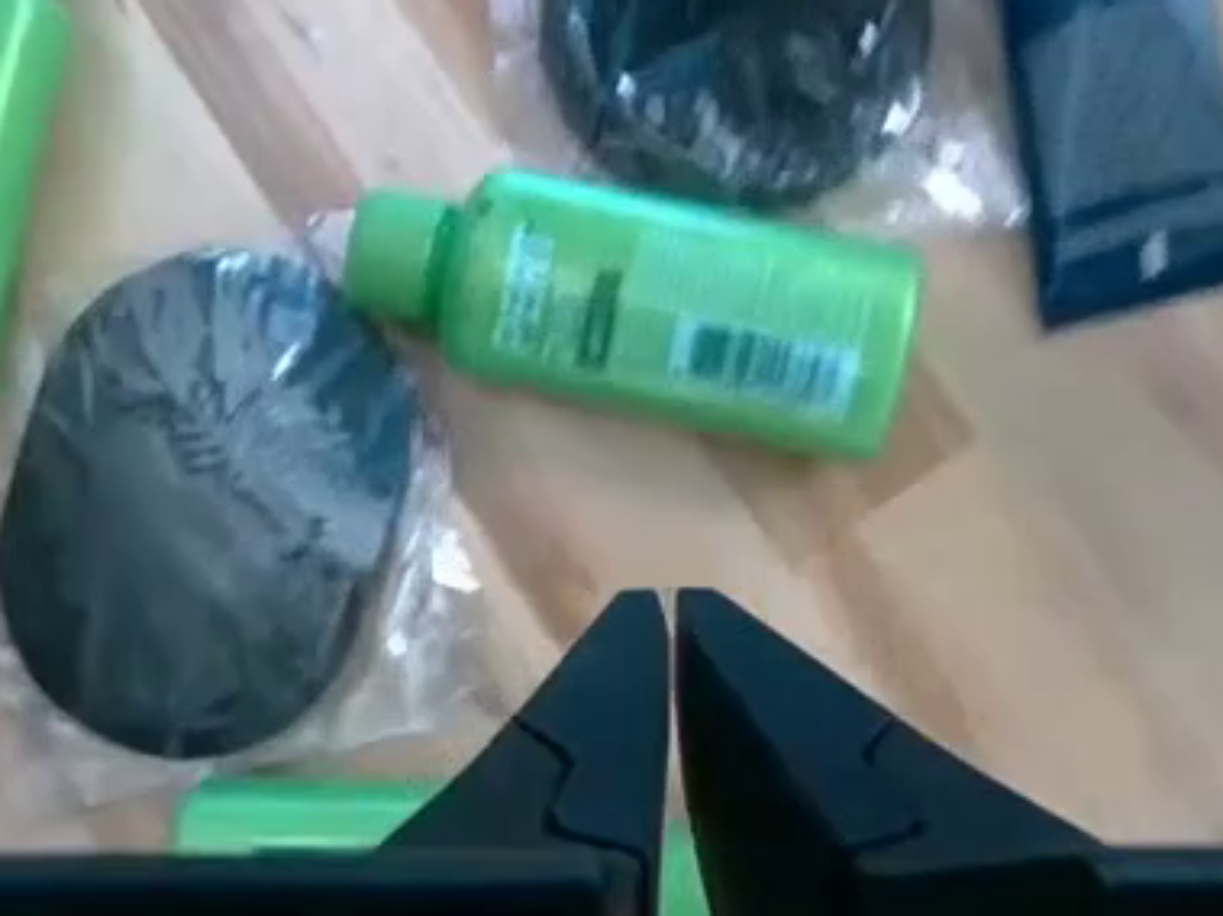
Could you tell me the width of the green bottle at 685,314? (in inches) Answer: 1.4 inches
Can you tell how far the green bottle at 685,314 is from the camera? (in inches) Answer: 7.0 inches
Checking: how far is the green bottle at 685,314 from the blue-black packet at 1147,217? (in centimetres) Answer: 9.1 centimetres
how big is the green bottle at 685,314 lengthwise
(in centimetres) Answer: 9.8 centimetres
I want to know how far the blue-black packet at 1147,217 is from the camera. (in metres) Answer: 0.194 metres
